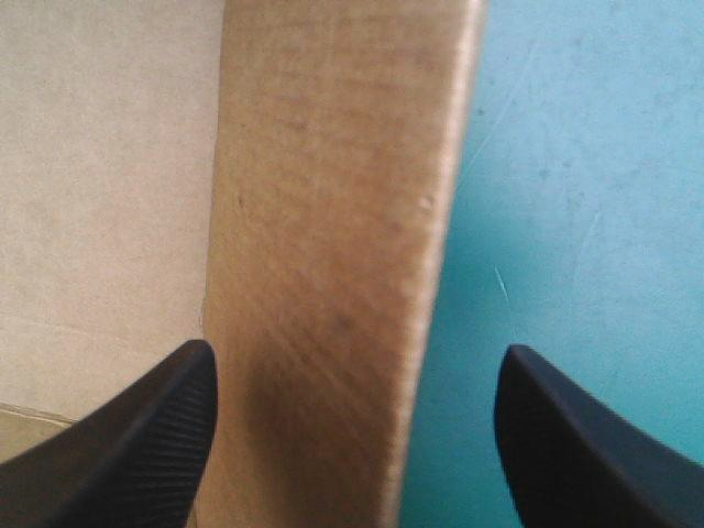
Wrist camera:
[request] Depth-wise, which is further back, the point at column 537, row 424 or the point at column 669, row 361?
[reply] the point at column 669, row 361
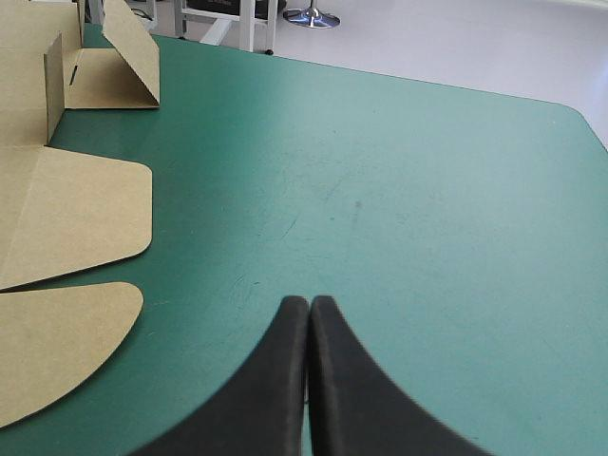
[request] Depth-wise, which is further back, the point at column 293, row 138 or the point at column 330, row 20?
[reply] the point at column 330, row 20
